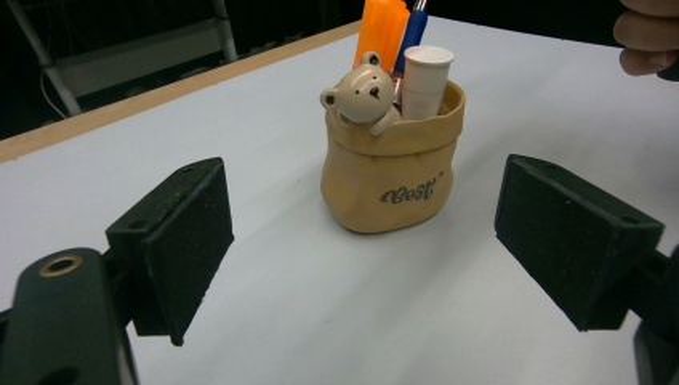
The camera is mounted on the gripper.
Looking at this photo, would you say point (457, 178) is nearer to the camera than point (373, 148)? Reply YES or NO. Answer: NO.
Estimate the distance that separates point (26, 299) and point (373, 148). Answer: 5.8 in.
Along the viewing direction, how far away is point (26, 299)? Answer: 2.2 in.
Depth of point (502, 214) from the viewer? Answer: 4.1 in.
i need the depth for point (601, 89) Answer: 14.3 in.
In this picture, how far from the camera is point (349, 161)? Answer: 7.6 in.
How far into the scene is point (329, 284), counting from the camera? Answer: 7.7 in.
